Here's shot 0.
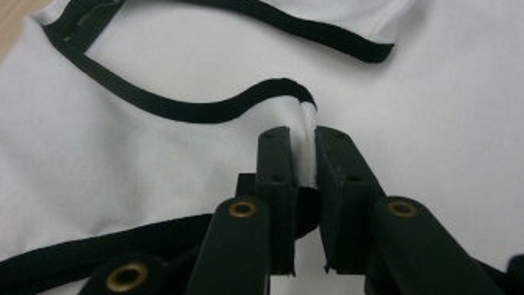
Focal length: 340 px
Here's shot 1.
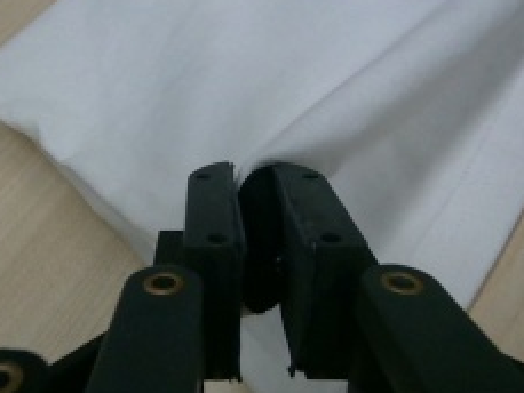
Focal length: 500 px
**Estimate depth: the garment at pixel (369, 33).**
approx. 0.182 m

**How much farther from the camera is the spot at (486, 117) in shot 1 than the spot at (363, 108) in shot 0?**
0.024 m

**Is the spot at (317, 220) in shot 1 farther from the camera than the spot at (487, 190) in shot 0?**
no

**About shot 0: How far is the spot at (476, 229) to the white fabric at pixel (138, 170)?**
approx. 0.123 m

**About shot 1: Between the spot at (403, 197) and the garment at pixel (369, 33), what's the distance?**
approx. 0.070 m

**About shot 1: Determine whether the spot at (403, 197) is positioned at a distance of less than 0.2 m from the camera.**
yes

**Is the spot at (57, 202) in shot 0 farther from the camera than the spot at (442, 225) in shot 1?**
no

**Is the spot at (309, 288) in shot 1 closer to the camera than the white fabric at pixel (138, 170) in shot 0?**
yes

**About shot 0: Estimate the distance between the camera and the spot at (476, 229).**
approx. 0.118 m

